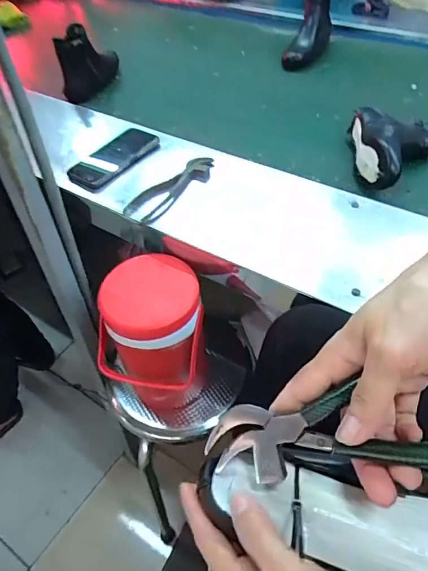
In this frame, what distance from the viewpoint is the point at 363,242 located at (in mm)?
725

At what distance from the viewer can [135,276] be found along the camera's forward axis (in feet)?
2.010

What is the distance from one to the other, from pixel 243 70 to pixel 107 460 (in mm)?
1091

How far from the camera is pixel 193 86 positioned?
1.034 metres

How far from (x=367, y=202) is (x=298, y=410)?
48.3 centimetres

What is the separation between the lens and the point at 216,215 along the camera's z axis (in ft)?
2.543

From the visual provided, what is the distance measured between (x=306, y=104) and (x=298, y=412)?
33.16 inches

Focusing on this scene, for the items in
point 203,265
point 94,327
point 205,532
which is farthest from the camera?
point 94,327

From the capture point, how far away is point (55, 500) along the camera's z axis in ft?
3.665

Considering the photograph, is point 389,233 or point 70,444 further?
point 70,444

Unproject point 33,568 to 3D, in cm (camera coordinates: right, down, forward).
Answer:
(-42.4, 66.4, 100.1)

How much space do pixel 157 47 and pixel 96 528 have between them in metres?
1.292

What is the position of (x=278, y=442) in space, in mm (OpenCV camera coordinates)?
(40, 97, 264)

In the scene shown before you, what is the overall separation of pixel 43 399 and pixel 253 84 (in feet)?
3.563

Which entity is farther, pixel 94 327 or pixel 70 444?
pixel 70 444

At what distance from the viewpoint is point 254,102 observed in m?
1.004

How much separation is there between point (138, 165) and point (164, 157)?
5.1 centimetres

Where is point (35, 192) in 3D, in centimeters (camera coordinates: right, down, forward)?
(-22.1, -11.5, 52.9)

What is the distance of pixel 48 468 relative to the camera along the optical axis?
1188 mm

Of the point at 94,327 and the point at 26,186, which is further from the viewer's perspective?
the point at 94,327

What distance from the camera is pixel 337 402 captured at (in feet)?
0.842

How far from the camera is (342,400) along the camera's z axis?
0.838 ft

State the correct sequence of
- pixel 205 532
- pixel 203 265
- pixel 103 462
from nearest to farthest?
1. pixel 205 532
2. pixel 203 265
3. pixel 103 462
